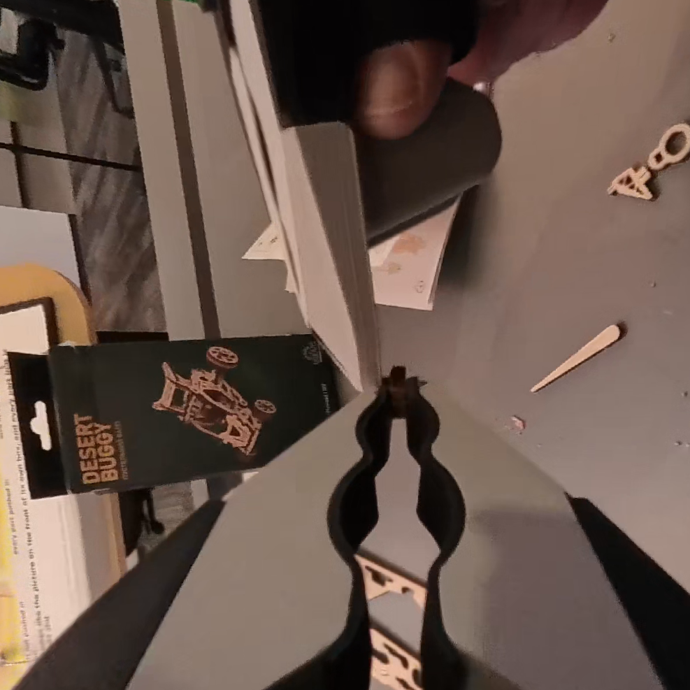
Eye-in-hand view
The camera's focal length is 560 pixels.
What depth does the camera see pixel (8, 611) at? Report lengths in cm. 39.7 centimetres.
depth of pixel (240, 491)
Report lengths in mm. It's roughly 95 millimetres from the lens.
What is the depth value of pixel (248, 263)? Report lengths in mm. It's about 566 millimetres away.
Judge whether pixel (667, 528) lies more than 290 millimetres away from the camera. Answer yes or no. no
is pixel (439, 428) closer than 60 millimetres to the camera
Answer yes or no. no
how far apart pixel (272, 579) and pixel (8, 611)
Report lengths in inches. That's roughly 16.8 inches.
